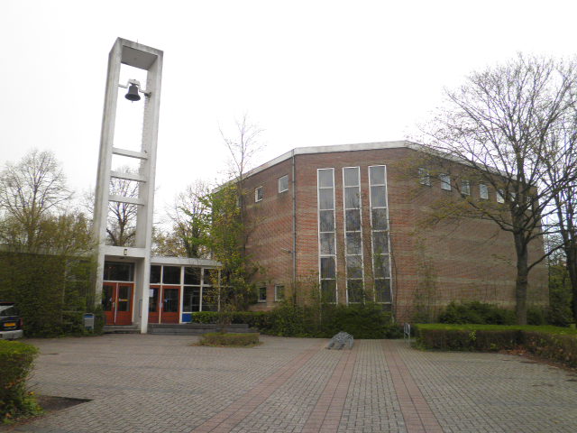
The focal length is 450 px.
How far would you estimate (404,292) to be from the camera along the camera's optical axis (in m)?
22.2

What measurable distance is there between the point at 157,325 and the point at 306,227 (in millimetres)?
9086

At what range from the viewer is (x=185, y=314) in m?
25.6

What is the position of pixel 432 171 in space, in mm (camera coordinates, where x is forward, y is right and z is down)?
(18750, 5993, -1860)

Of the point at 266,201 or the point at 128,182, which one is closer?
the point at 266,201

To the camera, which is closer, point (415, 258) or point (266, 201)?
point (415, 258)

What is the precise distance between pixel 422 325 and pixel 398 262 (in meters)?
5.56

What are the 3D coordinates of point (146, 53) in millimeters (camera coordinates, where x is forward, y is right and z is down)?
(24422, -7708, -8833)

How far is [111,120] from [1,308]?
34.1ft

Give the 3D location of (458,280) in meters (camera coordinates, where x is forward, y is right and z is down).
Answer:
(23.81, 8.99, 3.36)

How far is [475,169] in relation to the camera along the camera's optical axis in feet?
61.7

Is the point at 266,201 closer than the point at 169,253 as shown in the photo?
Yes

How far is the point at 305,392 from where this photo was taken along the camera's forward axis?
28.0 ft

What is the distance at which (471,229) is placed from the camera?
25250 mm

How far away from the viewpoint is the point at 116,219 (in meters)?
36.6

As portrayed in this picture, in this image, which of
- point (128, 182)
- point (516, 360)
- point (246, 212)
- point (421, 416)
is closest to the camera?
point (421, 416)

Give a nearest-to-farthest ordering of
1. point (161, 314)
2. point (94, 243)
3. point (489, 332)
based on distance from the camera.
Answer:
point (489, 332) → point (94, 243) → point (161, 314)

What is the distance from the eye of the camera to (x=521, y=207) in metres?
17.9

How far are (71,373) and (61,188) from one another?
24017 mm

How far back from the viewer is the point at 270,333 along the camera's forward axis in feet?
75.5

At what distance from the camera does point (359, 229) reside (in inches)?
920

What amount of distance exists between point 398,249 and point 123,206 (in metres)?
23.5

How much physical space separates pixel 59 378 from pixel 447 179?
69.9 ft
